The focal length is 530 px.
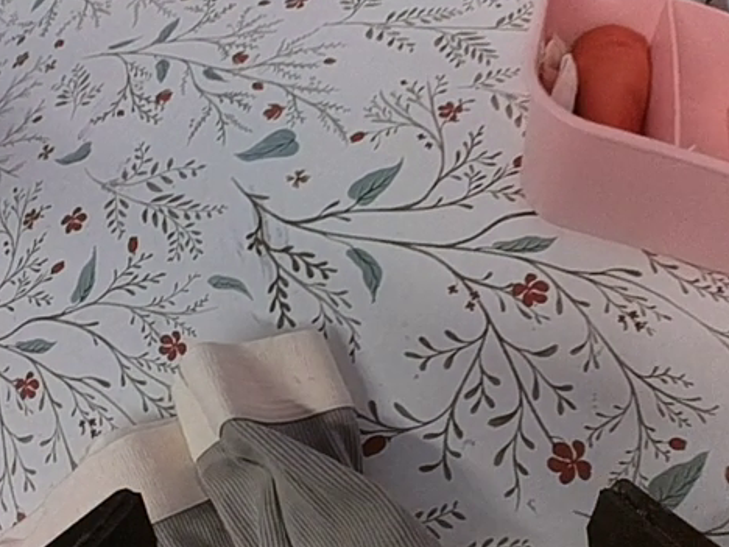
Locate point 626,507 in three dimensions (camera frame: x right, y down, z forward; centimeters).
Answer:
(4.9, 4.4, 8.4)

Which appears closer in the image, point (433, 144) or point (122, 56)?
point (433, 144)

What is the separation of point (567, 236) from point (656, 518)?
17.4cm

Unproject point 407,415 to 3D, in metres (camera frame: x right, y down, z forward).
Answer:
(0.017, 0.057, 0.209)

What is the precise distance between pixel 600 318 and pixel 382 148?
0.13 m

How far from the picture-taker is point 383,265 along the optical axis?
0.24 m

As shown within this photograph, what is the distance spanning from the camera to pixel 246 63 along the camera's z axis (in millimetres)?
301

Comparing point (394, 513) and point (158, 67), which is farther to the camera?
point (158, 67)

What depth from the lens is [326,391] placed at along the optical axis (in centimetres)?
19.9

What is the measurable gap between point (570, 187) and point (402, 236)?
0.08m

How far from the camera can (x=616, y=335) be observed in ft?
0.69

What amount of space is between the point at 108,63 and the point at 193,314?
0.689 feet

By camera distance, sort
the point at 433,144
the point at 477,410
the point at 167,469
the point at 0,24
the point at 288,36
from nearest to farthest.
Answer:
the point at 167,469
the point at 477,410
the point at 433,144
the point at 288,36
the point at 0,24

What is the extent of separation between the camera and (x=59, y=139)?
297 millimetres

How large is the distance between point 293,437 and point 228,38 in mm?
255

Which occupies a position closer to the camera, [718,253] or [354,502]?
[354,502]

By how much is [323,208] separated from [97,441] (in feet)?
0.51

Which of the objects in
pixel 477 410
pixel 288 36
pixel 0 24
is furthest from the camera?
pixel 0 24

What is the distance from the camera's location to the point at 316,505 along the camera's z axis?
16.9 cm

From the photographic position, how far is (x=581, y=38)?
23.1 centimetres

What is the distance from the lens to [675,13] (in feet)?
0.68

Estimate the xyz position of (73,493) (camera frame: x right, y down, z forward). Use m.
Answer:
(-0.124, 0.095, 0.191)

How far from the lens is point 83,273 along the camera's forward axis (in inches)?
10.00
